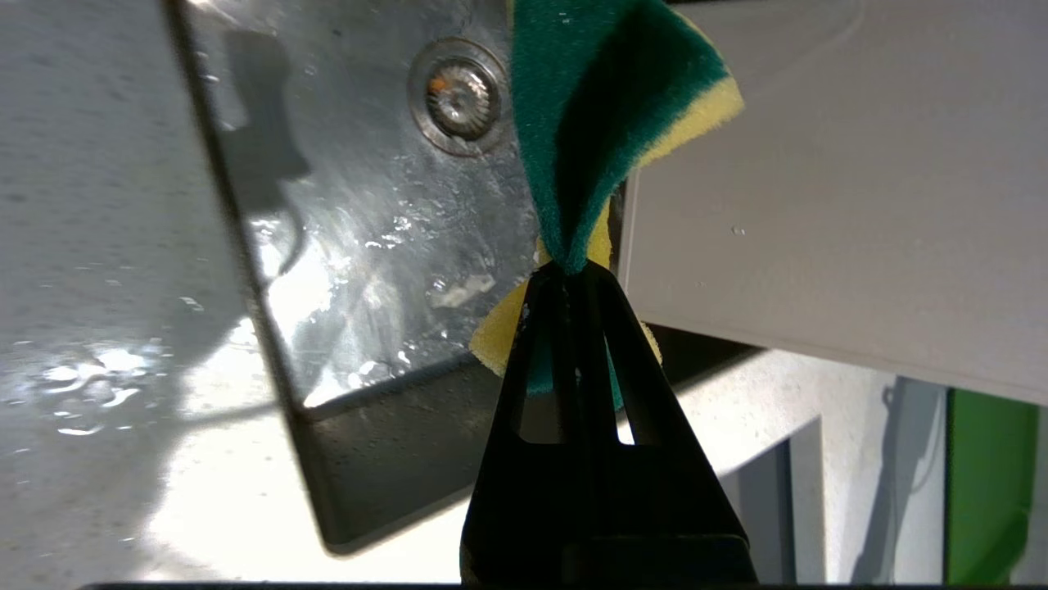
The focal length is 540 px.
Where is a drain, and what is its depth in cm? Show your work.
Location: (456, 79)
Opposite edges: (458, 38), (458, 154)
Span in pixels = 154 - 38 = 116 px
Real span ~ 11.9 cm
Depth = focal length * real span / span in pixels = 540 * 11.9 / 116 = 55.4 cm
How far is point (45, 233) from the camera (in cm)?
23.2
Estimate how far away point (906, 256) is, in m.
0.29
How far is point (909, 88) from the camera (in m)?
0.28
